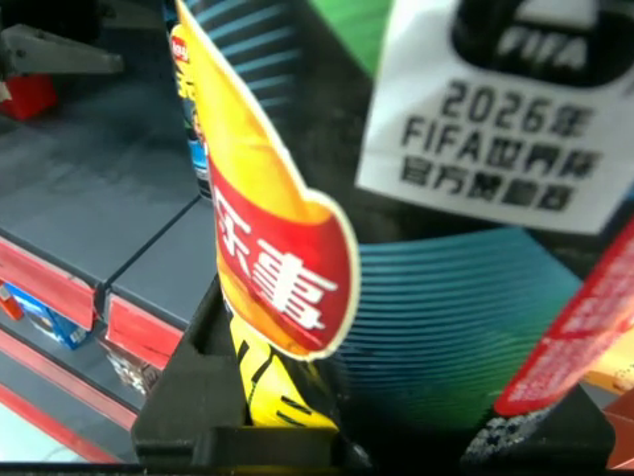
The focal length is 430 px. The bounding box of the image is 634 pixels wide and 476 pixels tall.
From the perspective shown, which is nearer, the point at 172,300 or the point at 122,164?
the point at 172,300

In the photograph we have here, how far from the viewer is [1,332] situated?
0.81m

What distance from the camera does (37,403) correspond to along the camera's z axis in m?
1.15

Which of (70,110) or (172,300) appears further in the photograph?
(70,110)

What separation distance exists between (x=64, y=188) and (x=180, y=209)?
135 millimetres

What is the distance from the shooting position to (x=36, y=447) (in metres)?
1.16

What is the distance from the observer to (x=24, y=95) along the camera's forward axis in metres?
0.54

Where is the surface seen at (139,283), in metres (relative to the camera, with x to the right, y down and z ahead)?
(-0.160, 0.041, 0.387)

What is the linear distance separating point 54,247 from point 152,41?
0.31 metres

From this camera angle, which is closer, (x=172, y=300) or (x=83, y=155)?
(x=172, y=300)

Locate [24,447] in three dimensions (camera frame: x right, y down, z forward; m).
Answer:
(-0.792, 0.568, 1.160)

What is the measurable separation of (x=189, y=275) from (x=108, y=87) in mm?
385

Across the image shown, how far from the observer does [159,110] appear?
0.59 metres

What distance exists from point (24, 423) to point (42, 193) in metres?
1.06

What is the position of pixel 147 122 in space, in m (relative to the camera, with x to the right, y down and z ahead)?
(-0.224, -0.153, 0.567)

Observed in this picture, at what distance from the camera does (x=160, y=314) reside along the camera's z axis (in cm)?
36.8

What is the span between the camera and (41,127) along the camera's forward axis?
546mm

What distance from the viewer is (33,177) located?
479 mm

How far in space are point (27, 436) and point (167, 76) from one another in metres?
1.14

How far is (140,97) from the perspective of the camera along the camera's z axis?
1.993 ft

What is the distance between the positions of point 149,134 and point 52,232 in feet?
0.61
